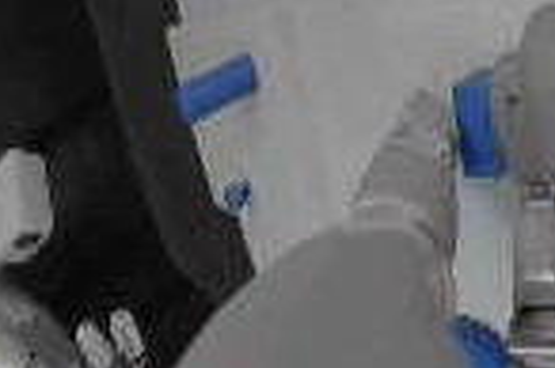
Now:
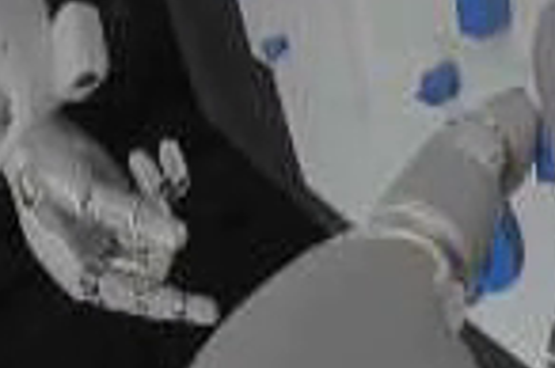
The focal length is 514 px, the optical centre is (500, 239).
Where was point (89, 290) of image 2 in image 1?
out of view
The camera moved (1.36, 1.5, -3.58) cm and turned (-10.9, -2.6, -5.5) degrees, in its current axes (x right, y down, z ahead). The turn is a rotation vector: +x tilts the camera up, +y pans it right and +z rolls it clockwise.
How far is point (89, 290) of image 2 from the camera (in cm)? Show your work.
In image 1: out of view, so can't triangulate
Estimated depth ≈ 31.0 cm
